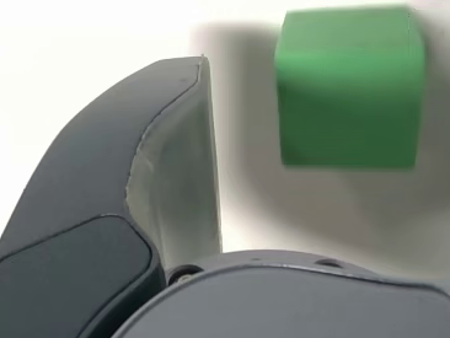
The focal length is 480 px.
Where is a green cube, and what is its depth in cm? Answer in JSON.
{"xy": [351, 68], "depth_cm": 13.1}
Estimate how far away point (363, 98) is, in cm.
13.5
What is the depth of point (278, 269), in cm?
6.1
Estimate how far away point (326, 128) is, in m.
0.142
